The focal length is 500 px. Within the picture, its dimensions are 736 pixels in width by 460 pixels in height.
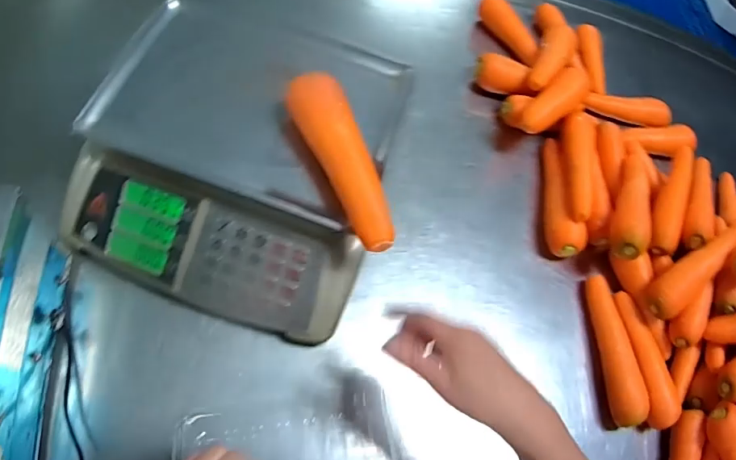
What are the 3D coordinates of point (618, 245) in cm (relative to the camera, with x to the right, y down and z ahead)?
(33.4, 2.0, 59.9)

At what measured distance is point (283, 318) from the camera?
0.50 meters

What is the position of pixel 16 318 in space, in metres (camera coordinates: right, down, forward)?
(-0.312, 0.082, 0.361)

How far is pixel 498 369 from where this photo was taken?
0.35 m

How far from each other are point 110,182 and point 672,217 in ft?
2.35

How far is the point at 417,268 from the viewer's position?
0.59 metres

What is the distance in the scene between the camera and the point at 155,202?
1.611 ft

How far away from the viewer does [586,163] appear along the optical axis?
632 millimetres

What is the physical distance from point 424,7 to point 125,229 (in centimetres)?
59.8

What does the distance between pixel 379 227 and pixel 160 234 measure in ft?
0.77

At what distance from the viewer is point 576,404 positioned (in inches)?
21.90

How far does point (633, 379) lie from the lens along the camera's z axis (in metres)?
0.54

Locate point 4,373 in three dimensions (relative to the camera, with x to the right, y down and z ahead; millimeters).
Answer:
(-309, 128, 333)

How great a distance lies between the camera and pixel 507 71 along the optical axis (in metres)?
0.69

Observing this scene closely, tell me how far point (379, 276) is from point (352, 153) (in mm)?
181

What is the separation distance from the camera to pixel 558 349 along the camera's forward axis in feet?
1.90
